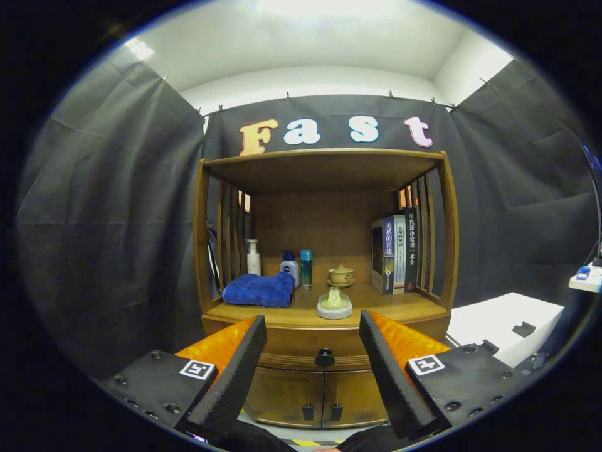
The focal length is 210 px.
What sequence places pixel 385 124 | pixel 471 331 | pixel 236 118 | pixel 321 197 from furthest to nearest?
pixel 236 118, pixel 385 124, pixel 321 197, pixel 471 331

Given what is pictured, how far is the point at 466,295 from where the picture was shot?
88.6 centimetres

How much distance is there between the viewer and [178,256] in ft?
3.414

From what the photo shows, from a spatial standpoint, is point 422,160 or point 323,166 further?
point 323,166

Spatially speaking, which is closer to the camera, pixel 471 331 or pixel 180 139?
pixel 471 331

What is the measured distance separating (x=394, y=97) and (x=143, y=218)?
5.847ft

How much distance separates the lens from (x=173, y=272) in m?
0.976

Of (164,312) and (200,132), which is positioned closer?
(164,312)

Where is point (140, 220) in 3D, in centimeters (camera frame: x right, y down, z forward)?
(-79.7, -4.1, 78.9)

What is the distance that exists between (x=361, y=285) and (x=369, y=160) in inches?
18.71

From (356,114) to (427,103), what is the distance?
1.985 feet

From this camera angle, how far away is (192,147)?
120.2 cm

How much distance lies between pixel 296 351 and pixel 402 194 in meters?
0.662

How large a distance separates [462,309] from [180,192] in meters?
1.594

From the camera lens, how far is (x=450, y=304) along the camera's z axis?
32.7 cm

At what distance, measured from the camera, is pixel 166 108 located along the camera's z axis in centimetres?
89.2

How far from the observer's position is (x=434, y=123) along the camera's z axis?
101.8 centimetres

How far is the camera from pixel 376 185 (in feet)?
2.129

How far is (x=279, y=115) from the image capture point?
3.978 ft

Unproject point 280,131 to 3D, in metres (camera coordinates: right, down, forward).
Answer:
(-0.140, -0.704, 1.202)

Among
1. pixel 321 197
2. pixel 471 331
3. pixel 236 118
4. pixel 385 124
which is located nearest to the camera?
pixel 471 331

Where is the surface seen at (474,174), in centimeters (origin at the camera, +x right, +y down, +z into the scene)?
(110.7, -40.0, 93.1)

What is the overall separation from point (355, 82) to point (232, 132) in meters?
1.048
